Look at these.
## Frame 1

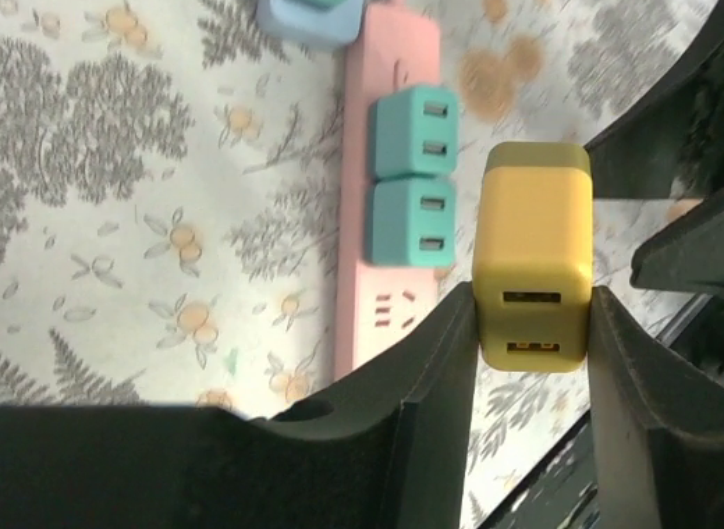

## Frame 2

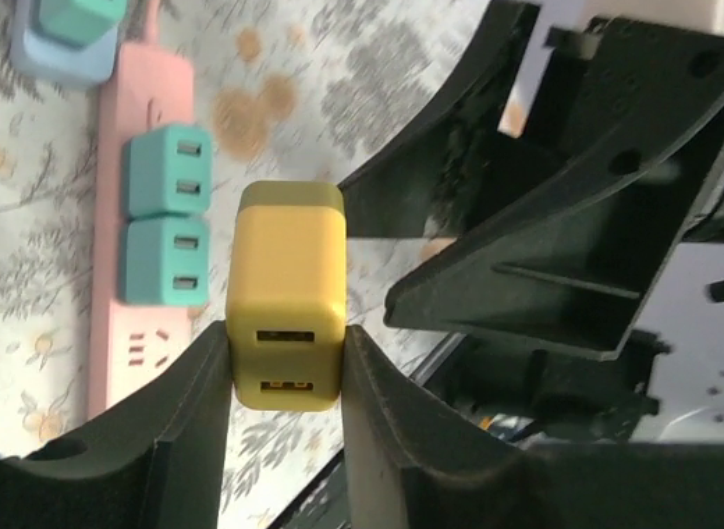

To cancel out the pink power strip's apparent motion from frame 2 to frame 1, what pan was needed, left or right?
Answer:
right
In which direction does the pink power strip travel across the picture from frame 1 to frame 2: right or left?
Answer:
left
